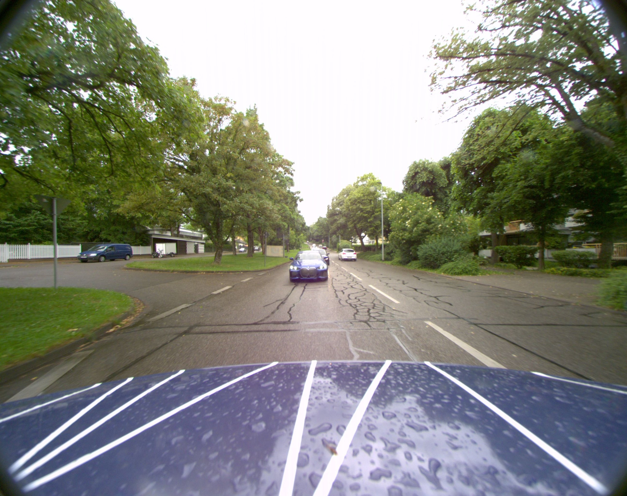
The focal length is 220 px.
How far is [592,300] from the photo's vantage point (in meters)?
5.98

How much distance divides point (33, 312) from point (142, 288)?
151 inches

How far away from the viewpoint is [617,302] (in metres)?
5.29

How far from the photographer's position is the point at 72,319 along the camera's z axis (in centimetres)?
507

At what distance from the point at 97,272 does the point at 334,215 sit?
29580 millimetres

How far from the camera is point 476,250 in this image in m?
33.5

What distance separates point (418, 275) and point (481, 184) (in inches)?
380

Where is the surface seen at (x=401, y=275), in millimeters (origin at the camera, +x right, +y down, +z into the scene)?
(5200, 1470, 13248)

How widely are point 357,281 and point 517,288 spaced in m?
6.33

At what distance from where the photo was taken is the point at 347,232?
1675 inches

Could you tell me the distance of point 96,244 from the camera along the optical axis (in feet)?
84.0

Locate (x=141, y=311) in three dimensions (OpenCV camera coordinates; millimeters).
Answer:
(-5093, 1774, 6465)

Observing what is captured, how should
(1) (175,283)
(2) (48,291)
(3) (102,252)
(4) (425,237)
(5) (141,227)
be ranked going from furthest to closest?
1. (5) (141,227)
2. (3) (102,252)
3. (4) (425,237)
4. (1) (175,283)
5. (2) (48,291)

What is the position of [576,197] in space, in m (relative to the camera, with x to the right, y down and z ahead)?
(14.27, -2.88, 12.02)

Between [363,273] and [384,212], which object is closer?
[363,273]

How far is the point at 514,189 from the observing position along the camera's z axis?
12666 mm

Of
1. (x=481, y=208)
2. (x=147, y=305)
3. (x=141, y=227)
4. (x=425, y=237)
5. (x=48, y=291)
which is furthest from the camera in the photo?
(x=141, y=227)

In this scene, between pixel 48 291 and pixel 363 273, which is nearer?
pixel 48 291

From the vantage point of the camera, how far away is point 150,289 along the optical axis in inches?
360

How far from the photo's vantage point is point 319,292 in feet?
27.2

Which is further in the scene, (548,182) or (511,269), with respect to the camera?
(511,269)

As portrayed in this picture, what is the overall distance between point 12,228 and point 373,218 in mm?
33040

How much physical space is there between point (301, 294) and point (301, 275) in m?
1.98
